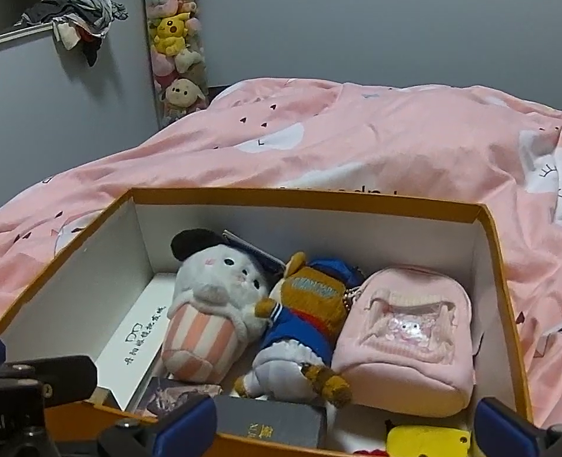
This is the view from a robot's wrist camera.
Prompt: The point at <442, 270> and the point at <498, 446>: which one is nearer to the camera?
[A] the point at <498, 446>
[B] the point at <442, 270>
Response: [A]

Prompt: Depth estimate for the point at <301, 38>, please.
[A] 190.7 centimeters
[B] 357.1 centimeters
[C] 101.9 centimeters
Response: [A]

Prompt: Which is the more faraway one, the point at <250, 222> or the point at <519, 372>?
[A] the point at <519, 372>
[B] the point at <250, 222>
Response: [B]

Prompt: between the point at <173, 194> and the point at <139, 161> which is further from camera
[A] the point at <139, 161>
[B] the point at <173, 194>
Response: [A]

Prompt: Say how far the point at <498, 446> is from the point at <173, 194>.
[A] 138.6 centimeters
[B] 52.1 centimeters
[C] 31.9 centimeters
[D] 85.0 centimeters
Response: [C]

